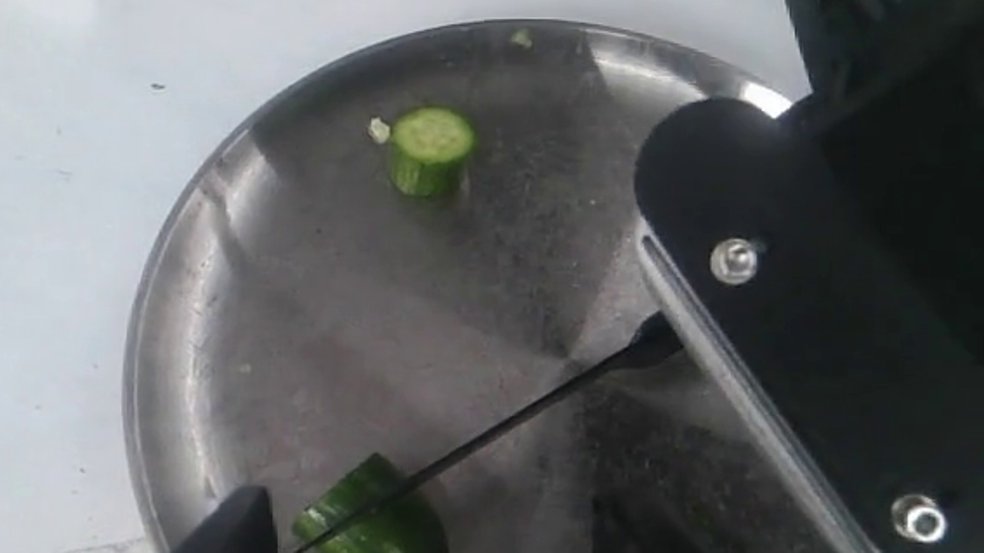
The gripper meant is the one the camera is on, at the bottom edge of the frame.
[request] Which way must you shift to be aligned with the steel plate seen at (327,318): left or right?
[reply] To line up with the steel plate seen at (327,318), the gripper must shift left.
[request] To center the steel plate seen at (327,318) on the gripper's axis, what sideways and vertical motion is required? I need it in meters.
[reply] To center the steel plate seen at (327,318) on the tool axis, the gripper moves 0.033 m left and 0.021 m down.
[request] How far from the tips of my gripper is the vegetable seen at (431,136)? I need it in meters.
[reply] The vegetable seen at (431,136) lies roughly 0.191 m from the fingertips.
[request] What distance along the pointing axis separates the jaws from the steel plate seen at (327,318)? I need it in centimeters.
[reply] In the gripper's forward direction, the gap from the tips to the steel plate seen at (327,318) measures 15.1 cm.
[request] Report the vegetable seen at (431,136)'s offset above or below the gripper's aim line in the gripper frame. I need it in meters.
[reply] The gripper's vertical error to the vegetable seen at (431,136), expressed in its own frame, is 0.030 m up.
